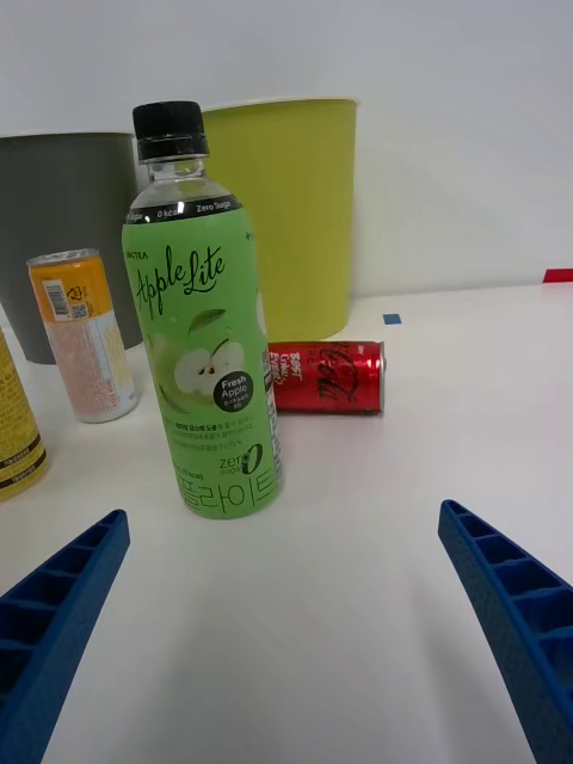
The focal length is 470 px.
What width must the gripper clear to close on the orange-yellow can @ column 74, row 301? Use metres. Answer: Something like 0.052 metres.
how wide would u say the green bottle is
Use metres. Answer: My estimate is 0.059 metres.
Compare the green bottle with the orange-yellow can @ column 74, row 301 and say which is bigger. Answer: The green bottle is bigger.
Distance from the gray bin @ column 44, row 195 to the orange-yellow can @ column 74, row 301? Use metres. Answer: Approximately 0.191 metres.
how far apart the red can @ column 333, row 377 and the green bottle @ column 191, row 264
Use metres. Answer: About 0.164 metres.
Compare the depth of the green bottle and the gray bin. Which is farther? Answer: The gray bin is further away.
